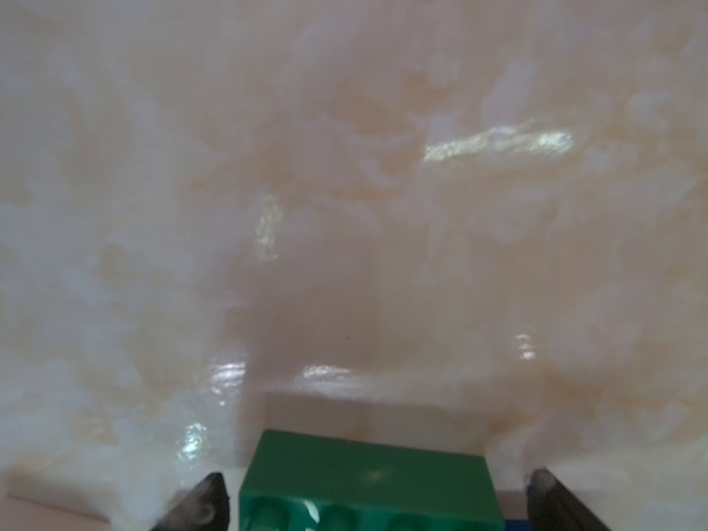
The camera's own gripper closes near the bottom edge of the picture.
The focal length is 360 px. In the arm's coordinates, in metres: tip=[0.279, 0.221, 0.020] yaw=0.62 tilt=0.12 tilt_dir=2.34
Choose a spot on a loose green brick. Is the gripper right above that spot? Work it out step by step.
Loose green brick: at (370, 517)
Where the gripper would land: (372, 499)
Offset right in the picture ≈ 0.000 m
Offset up in the picture ≈ 0.006 m, ignoring height (the point only appears below the landing spot because of the viewpoint)
Picture right, in the arm's axes = (cos(yaw), sin(yaw)) = (cos(0.62), sin(0.62)) = (0.814, 0.581)
Picture up, in the arm's axes = (-sin(yaw), cos(yaw)) = (-0.581, 0.814)
Move = offset right × picture right + offset up × picture up = 0.000 × (0.814, 0.581) + 0.006 × (-0.581, 0.814) = (-0.003, 0.005) m
Target = tip + move = (0.279, 0.221) + (-0.003, 0.005) = (0.276, 0.226) m
Length of the move = √((-0.003)² + 0.005²) = 0.006 m
Lined up (within 0.02 m)? 0.006 < 0.02, so yes
